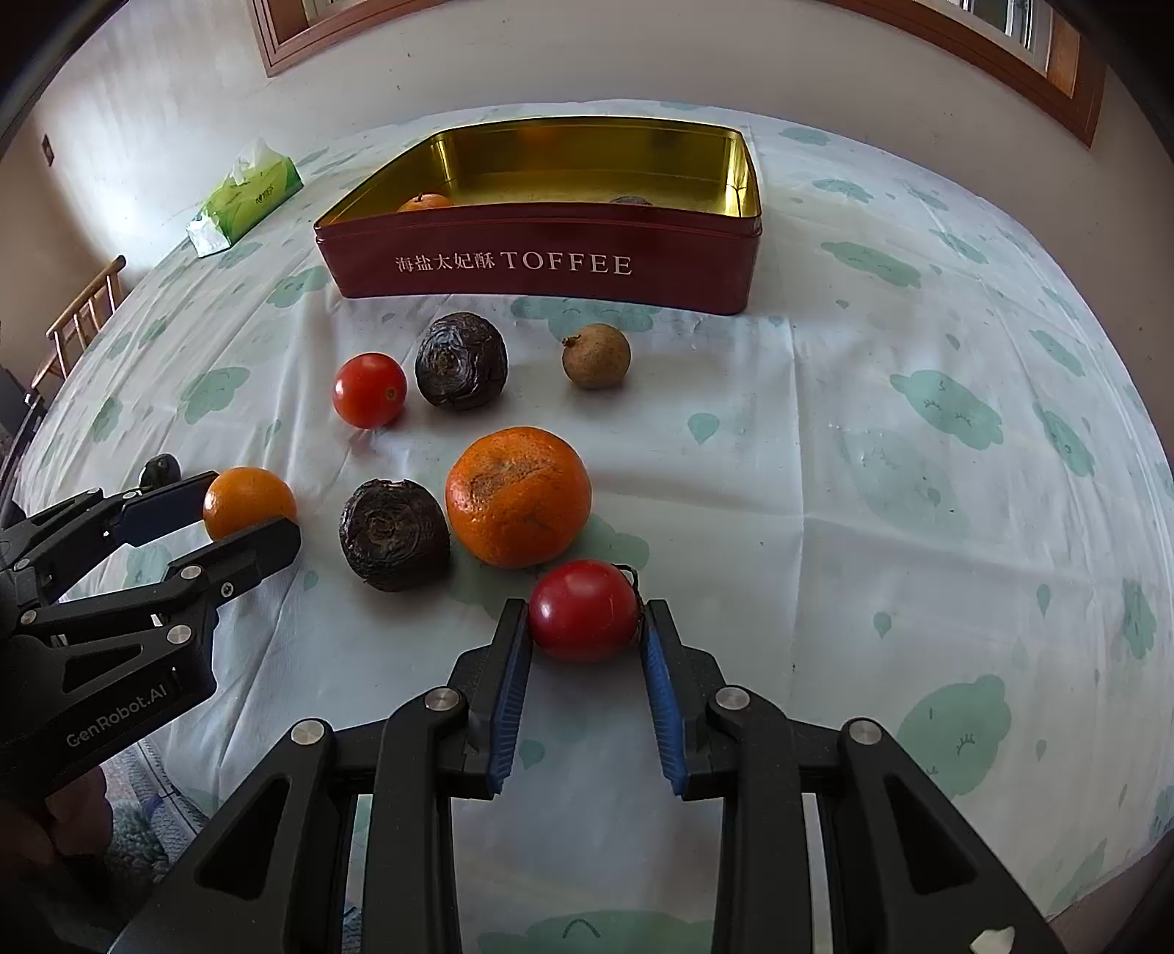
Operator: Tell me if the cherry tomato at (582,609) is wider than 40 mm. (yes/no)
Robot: No.
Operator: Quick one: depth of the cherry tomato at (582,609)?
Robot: 10.7 cm.
